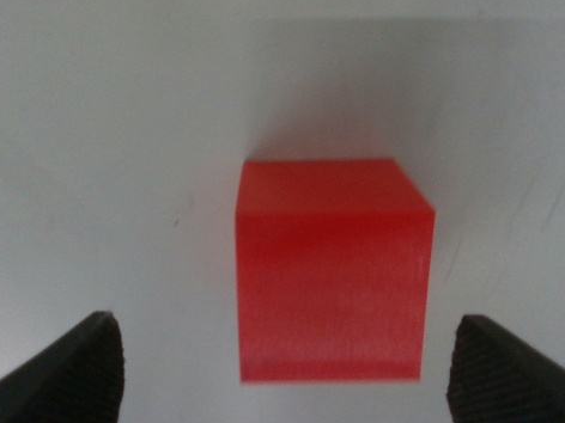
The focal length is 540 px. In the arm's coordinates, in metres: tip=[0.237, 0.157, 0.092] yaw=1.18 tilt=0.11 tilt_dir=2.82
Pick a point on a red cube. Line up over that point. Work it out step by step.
Red cube: at (334, 269)
Going straight down, the gripper lands at: (282, 326)
Error right in the picture ≈ 0.012 m
Error up in the picture ≈ 0.015 m
Picture right, in the arm's axes = (cos(yaw), sin(yaw)) = (cos(1.18), sin(1.18)) = (0.381, 0.925)
Picture up, in the arm's axes = (-sin(yaw), cos(yaw)) = (-0.925, 0.381)
Move = error right · picture right + error up · picture up = 0.012 · (0.381, 0.925) + 0.015 · (-0.925, 0.381) = (-0.009, 0.017) m
Goal = tip + move = (0.237, 0.157) + (-0.009, 0.017) = (0.228, 0.174) m
Distance to move = √((-0.009)² + 0.017²) = 0.019 m
Lined up already (within 0.02 m)? 0.019 < 0.02, so yes
